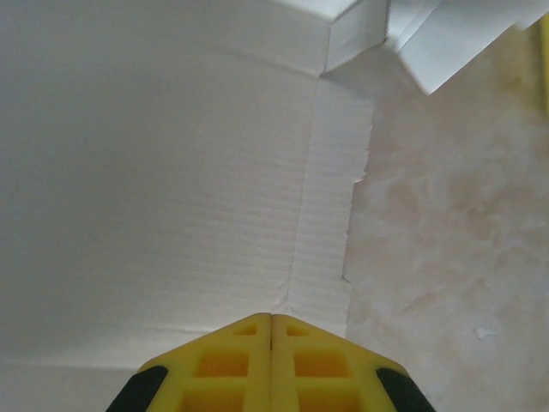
If I'm looking through this camera, how far away is the spot at pixel (230, 130)?
(A) 14.9 cm
(B) 9.2 cm
A
I want to know how far the spot at pixel (310, 318) is from the camera.
(A) 9.3 cm
(B) 15.6 cm
B
Is it the case that the spot at pixel (45, 330) lies farther from the camera than the spot at pixel (436, 291)?
(A) Yes
(B) No
B
Would you say the spot at pixel (184, 241) sits under 30 cm away from the camera?
(A) No
(B) Yes
B
How far from the spot at pixel (344, 305) is the spot at pixel (230, 130)?
(A) 9.7 cm
(B) 5.0 cm
(C) 2.6 cm
A
